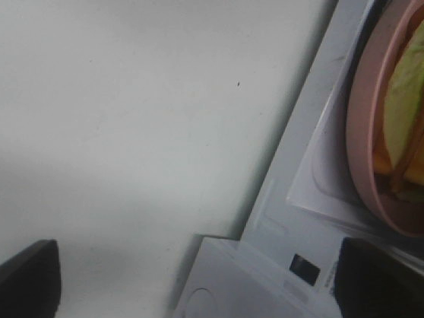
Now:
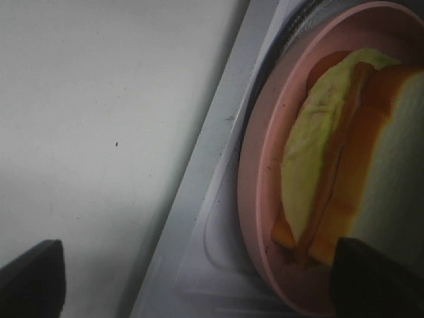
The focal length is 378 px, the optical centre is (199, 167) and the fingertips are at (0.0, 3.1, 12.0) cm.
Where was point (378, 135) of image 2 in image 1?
out of view
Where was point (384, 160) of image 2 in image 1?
out of view
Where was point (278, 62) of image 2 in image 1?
[390, 4]
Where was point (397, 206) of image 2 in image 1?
out of view
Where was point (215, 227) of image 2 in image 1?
[321, 157]
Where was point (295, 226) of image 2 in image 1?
[394, 153]
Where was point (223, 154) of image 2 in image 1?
[334, 89]
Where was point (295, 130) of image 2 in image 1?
[399, 67]
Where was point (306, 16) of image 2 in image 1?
out of view
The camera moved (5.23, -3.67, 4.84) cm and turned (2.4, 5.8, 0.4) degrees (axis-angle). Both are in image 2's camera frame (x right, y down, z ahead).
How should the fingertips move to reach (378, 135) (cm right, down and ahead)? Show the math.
Same point in image 1: out of view, so can't triangulate
Estimated depth ≈ 23.6 cm
Right of the camera = (x - centre x) × depth / focal length = (378 - 199) × 23.6 / 378 = 11.2 cm
Down from the camera = (y - centre y) × depth / focal length = (135 - 167) × 23.6 / 378 = -2.0 cm
From the fingertips = (right, down, depth) - fingertips = (11.2, -2.0, 23.6) - (0.0, 3.1, 12.0) = (11.2, -5.1, 11.6) cm
Is that point where the fingertips would close? no
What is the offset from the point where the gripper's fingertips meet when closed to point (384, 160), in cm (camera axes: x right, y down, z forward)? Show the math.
Same point in image 1: out of view, so can't triangulate
Estimated depth ≈ 24.1 cm
Right of the camera = (x - centre x) × depth / focal length = (384 - 199) × 24.1 / 378 = 11.8 cm
Down from the camera = (y - centre y) × depth / focal length = (160 - 167) × 24.1 / 378 = -0.4 cm
From the fingertips = (right, down, depth) - fingertips = (11.8, -0.4, 24.1) - (0.0, 3.1, 12.0) = (11.8, -3.5, 12.1) cm
Is that point where the fingertips would close? no
